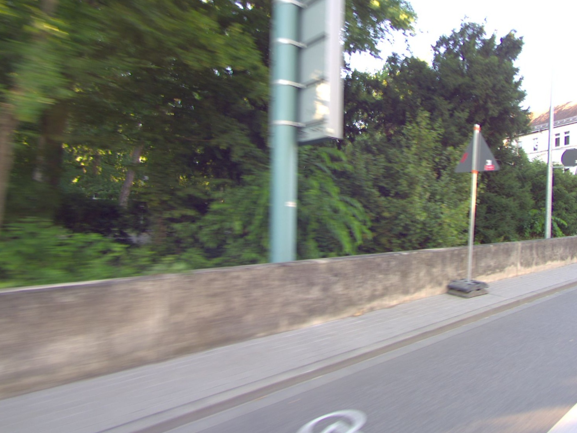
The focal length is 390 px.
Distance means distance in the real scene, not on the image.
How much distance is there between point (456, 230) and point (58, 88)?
8.91 m

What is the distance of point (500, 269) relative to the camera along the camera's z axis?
8335 millimetres

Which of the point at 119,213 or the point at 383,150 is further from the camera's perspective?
the point at 119,213

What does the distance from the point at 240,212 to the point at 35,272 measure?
283cm

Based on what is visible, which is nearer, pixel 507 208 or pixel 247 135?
pixel 247 135

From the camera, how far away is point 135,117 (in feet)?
25.4

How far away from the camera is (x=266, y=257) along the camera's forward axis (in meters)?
5.33

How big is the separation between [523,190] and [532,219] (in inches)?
92.1

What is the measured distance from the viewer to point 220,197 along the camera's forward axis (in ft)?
23.1

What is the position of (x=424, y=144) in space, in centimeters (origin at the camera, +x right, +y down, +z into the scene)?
(393, -200, 1103)

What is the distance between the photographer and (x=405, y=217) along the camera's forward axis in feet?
25.9

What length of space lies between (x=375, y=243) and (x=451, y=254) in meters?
1.81

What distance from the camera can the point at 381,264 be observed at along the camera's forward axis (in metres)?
5.74

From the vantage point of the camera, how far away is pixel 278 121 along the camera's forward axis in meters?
5.17

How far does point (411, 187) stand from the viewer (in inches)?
324

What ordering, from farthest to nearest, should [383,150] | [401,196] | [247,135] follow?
1. [383,150]
2. [401,196]
3. [247,135]

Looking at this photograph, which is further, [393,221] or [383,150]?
[383,150]

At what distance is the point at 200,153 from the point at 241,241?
678cm

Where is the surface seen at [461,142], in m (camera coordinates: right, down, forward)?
(4.52, -1.85, 9.94)

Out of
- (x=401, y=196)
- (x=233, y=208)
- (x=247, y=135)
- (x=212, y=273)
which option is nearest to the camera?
(x=212, y=273)

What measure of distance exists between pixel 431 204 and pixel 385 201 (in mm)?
997

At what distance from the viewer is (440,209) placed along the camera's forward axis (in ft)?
27.6

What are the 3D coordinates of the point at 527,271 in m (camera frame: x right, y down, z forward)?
(5.88, 1.29, 9.29)
